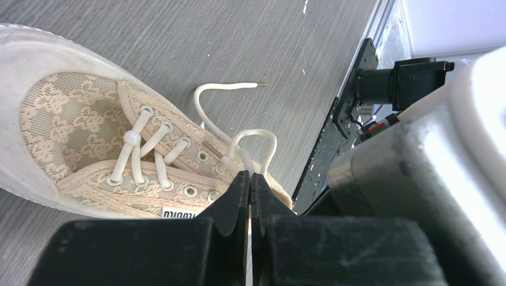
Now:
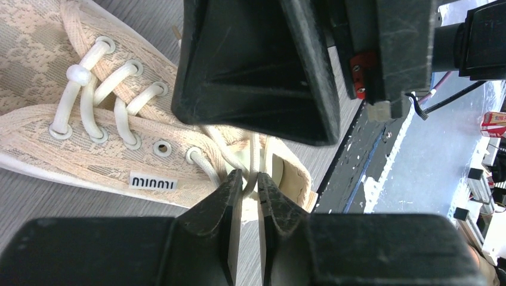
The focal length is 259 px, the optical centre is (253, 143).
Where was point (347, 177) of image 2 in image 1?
[311, 192]
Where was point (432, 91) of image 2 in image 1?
[374, 116]
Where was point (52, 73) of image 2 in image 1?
[102, 132]
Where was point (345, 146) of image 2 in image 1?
[308, 167]
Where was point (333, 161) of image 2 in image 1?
[300, 180]
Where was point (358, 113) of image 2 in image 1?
[319, 139]
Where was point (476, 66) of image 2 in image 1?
[405, 107]
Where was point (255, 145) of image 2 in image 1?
hidden
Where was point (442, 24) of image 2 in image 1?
[378, 65]
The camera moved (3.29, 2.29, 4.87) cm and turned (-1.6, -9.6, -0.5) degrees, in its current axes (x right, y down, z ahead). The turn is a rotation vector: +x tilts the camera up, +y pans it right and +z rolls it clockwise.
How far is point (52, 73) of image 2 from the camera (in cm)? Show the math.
Same point in image 1: (102, 132)
Lens distortion: small
Without the rotation = (102, 132) rotated by (1.6, 9.6, 0.5) degrees = (155, 125)
Shift in x = 155 - 52 = 103 px
Pixels from centre = 155 - 253 = -98 px
Depth = (focal length * move right - pixels from centre * move ahead) / shift = (259 * 3.29 - (-98) * 4.87) / 103 = (852.11 - (-477.26)) / 103 = 1329.37 / 103 = 12.9 cm
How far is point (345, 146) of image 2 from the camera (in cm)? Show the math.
Same point in image 1: (308, 167)
Lens distortion: small
Without the rotation = (308, 167) rotated by (1.6, 9.6, 0.5) degrees = (355, 161)
Shift in y = 161 - 146 = 15 px
Pixels from centre = 161 - 143 = 18 px
Depth = (focal length * move down - pixels from centre * move ahead) / shift = (259 * 2.29 - 18 * 4.87) / 15 = (593.11 - 87.66) / 15 = 505.45 / 15 = 33.7 cm
